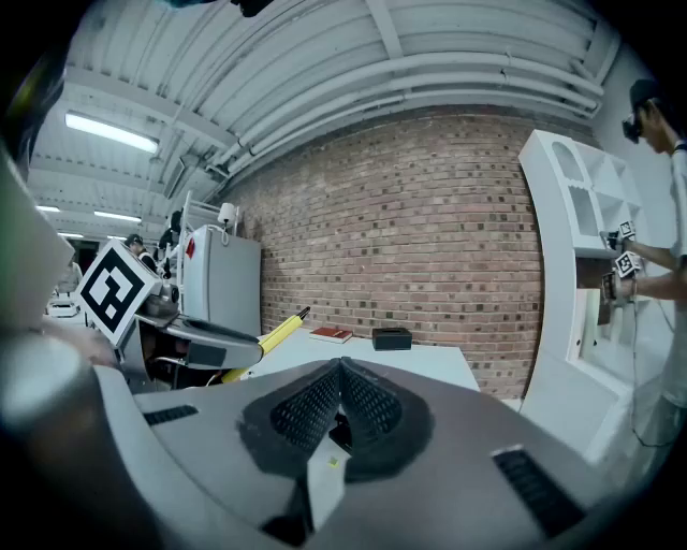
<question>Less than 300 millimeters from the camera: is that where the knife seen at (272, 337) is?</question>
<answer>yes</answer>
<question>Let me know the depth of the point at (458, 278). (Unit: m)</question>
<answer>0.81 meters</answer>
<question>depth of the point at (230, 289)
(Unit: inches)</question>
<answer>43 inches</answer>
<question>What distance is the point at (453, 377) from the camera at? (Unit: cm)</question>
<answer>47 centimeters</answer>
